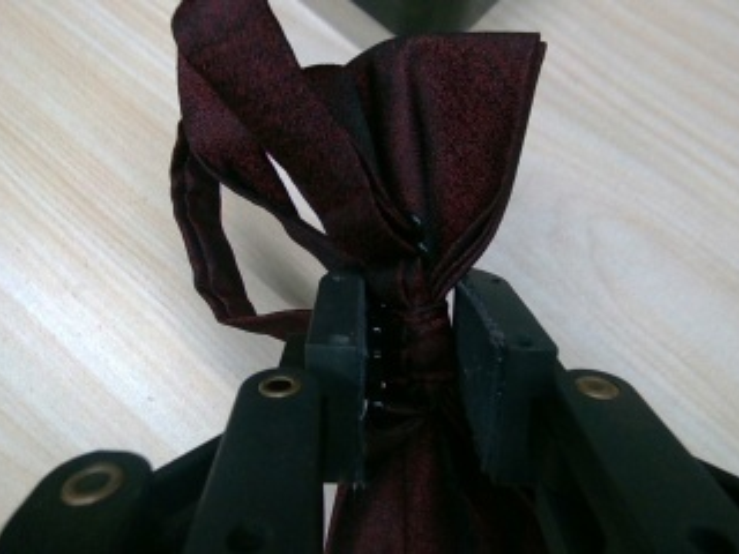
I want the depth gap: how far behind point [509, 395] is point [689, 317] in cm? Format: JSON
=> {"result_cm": 9.3}
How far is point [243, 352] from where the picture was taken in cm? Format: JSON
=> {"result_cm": 16.7}
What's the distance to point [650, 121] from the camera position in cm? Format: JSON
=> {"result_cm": 18.2}
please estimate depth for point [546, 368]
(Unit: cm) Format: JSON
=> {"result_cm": 7.4}
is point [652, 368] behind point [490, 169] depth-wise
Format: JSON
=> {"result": true}
